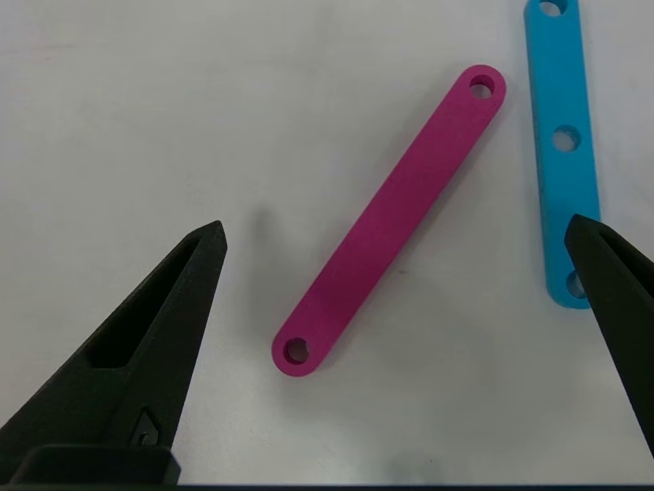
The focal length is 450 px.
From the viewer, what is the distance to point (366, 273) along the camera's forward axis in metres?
0.15

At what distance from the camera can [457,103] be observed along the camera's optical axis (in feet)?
0.50

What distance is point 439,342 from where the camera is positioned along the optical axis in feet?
0.50

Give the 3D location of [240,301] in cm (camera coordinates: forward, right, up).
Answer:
(16.2, -3.1, -2.0)

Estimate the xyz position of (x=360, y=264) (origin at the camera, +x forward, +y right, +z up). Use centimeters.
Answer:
(14.9, 1.2, -0.7)

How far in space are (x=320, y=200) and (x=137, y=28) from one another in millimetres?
103

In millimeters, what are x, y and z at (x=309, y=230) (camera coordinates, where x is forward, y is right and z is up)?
(162, -6, 5)

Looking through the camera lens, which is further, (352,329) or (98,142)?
(98,142)

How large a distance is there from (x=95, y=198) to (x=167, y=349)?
0.348 ft

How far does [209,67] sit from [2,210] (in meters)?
0.10

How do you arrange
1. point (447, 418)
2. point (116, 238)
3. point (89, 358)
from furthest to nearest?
1. point (116, 238)
2. point (447, 418)
3. point (89, 358)

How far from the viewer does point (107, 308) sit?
0.17 metres

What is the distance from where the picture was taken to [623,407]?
141 millimetres

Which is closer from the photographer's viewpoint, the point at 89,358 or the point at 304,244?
the point at 89,358

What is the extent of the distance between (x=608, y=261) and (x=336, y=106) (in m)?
0.11

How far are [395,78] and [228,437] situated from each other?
14.3cm

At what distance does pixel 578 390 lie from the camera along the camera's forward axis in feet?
0.47

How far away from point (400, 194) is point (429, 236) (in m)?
0.02

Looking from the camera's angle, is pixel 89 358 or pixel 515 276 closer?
pixel 89 358

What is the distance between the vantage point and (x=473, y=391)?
0.15 meters

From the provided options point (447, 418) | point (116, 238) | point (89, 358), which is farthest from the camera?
point (116, 238)

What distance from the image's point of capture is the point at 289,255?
6.38 inches

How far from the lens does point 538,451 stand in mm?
142
